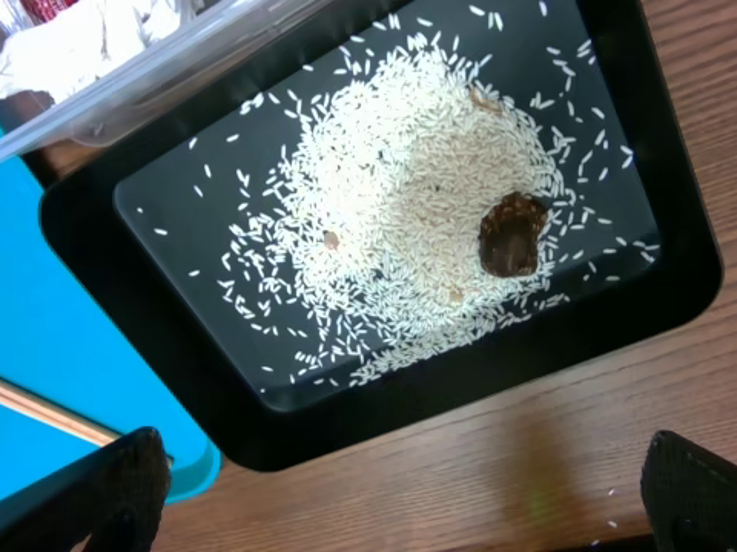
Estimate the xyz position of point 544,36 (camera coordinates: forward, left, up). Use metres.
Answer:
(0.209, -0.076, 0.104)

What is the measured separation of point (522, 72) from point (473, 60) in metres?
0.023

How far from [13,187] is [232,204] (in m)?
0.123

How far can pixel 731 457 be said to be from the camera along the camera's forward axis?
287 mm

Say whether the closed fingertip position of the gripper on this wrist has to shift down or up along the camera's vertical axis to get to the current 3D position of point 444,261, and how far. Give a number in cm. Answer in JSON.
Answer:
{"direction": "up", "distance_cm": 4.2}

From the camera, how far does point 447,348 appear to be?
282 millimetres

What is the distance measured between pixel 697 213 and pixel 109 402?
0.353 m

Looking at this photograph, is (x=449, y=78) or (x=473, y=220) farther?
(x=473, y=220)

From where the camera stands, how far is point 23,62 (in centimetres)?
20.7

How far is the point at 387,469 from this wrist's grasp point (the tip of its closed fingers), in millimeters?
253

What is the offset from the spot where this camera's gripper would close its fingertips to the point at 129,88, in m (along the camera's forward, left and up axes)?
(0.055, 0.076, 0.090)

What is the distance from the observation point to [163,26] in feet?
0.661

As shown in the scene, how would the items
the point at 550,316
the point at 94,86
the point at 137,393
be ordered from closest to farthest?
the point at 94,86 < the point at 550,316 < the point at 137,393

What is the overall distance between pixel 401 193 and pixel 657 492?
0.600 feet

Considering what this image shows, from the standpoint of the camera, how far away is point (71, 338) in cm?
31.9

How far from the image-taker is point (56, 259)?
297 mm

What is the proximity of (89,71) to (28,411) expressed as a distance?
24.3cm

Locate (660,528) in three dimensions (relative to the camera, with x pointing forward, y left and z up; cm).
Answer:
(8.5, -5.2, -4.5)

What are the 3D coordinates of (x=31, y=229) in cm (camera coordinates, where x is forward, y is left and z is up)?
(29.1, 18.8, 2.6)

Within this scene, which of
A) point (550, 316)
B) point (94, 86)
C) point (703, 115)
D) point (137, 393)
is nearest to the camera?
point (94, 86)

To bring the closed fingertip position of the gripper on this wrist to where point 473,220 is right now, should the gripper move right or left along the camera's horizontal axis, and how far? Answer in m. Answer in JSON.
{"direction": "right", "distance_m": 0.046}

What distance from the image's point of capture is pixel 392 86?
0.745 ft

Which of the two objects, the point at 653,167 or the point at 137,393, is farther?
the point at 137,393

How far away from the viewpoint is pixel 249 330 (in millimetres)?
296

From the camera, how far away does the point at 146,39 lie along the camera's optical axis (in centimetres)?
20.3

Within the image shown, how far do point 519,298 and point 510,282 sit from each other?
0.011m
